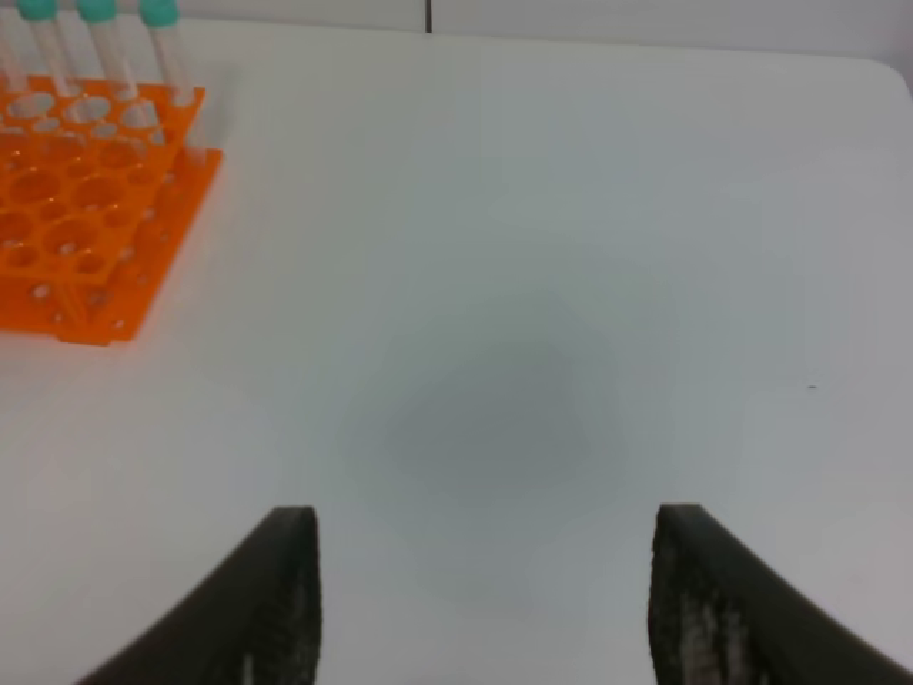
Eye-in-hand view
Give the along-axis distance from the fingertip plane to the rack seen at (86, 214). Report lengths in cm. 34.3
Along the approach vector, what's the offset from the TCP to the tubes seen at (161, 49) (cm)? 41.0
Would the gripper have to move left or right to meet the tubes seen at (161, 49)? left
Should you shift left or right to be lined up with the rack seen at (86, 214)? left
